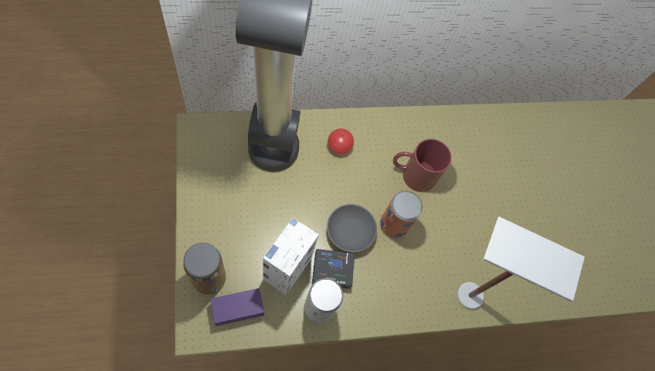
Can you measure the mug near (429, 159) to the box near (289, 256)?
A. 31 cm B. 45 cm C. 21 cm
B

Compute the depth of the mug near (429, 159) in camera coordinates.
A. 125 cm B. 82 cm C. 54 cm D. 35 cm
A

What is the distance between the surface at (111, 7) and the jar near (205, 268), measured point to point?
A. 106 cm B. 276 cm C. 171 cm D. 445 cm
C

which is deeper the surface at (111, 7) or the jar near (205, 268)
A. the surface at (111, 7) B. the jar near (205, 268)
A

Which has the lower depth value, the box near (289, 256) or the surface at (545, 3)?
A. the box near (289, 256) B. the surface at (545, 3)
A

I need to know if the surface at (345, 141) is closer than 86 cm to the camera.
A. No B. Yes
A

Estimate the distance between the camera and the surface at (324, 52).
A. 282 cm B. 137 cm
B

